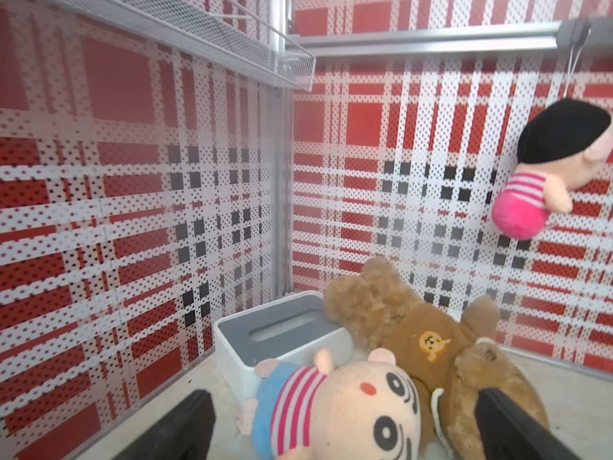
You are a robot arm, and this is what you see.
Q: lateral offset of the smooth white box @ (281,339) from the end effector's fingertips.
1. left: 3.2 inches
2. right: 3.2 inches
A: 1.
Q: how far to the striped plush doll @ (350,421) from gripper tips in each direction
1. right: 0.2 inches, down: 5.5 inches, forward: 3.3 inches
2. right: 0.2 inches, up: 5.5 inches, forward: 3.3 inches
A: 1.
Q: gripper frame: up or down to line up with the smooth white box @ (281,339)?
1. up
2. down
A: 2.
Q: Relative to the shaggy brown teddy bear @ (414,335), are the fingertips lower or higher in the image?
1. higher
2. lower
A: 2.
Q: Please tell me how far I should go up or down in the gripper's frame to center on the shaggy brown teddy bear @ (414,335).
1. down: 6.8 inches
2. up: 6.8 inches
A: 1.
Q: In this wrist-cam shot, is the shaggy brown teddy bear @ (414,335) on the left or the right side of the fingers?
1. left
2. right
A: 2.
